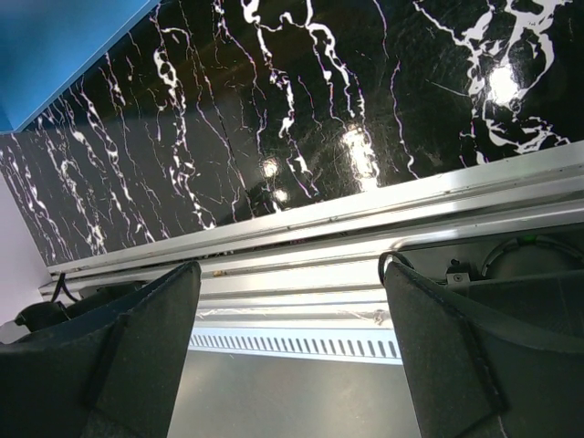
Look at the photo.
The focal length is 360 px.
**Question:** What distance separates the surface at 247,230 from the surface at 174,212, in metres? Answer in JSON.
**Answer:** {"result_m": 0.116}

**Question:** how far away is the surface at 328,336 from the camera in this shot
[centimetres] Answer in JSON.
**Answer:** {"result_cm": 38.1}

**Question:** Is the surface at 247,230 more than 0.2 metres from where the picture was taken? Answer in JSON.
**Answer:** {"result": true}

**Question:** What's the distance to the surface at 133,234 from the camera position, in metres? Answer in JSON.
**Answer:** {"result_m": 0.517}

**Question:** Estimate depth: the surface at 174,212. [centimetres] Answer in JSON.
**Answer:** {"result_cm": 45.1}

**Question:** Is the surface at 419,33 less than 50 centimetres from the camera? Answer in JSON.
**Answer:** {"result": true}

